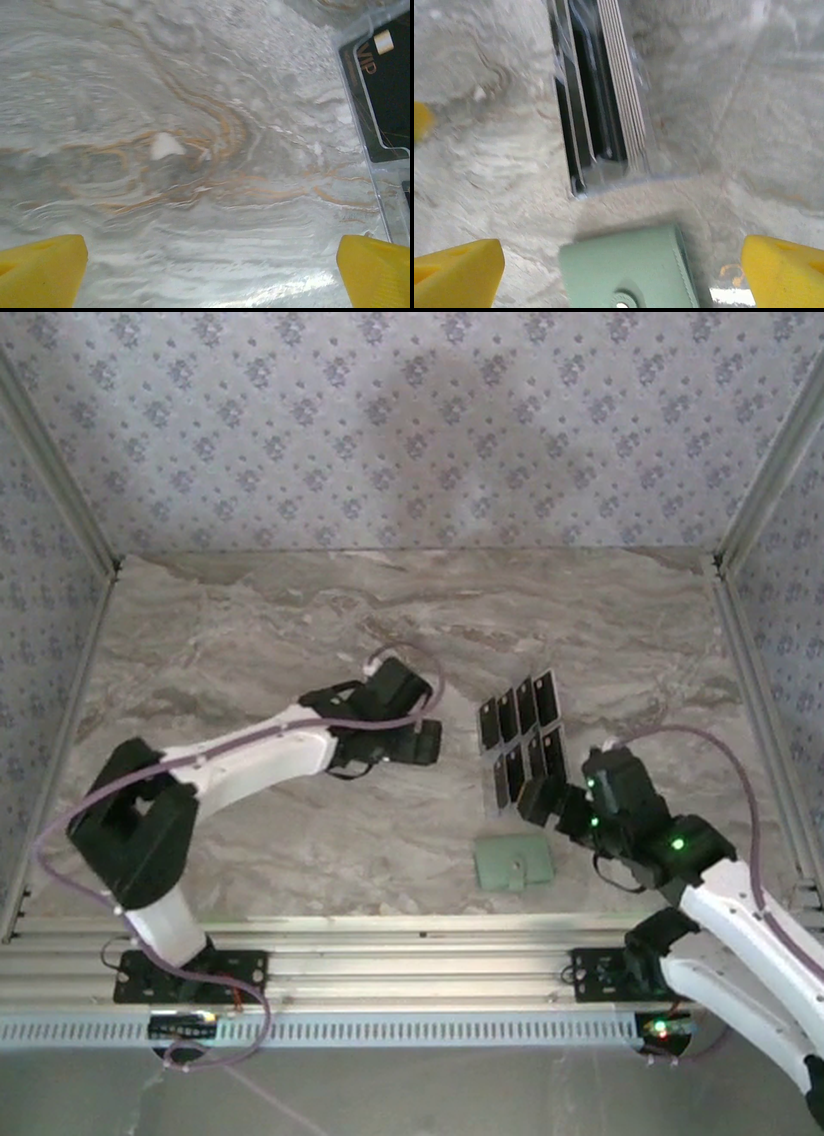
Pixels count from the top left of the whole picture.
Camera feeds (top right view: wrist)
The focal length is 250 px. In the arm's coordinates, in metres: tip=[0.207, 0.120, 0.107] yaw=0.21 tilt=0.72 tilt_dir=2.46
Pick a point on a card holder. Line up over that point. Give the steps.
Card holder: pixel (628, 269)
Going straight down, the gripper lands at: (688, 214)
Gap right in the image ≈ -0.039 m
Gap up in the image ≈ -0.038 m
Image right, in the arm's axes = (cos(yaw), sin(yaw)) = (cos(0.21), sin(0.21)) = (0.978, 0.208)
Image up, in the arm's axes = (-sin(yaw), cos(yaw)) = (-0.208, 0.978)
Move = gap right · image right + gap up · image up = -0.039 · (0.978, 0.208) + (-0.038) · (-0.208, 0.978) = (-0.030, -0.045) m
Target = tip + move = (0.207, 0.120) + (-0.030, -0.045) = (0.177, 0.075) m
Length of the move = √((-0.030)² + (-0.045)²) = 0.054 m
Lined up before the move (within 0.02 m)? 0.054 ≥ 0.02, so no
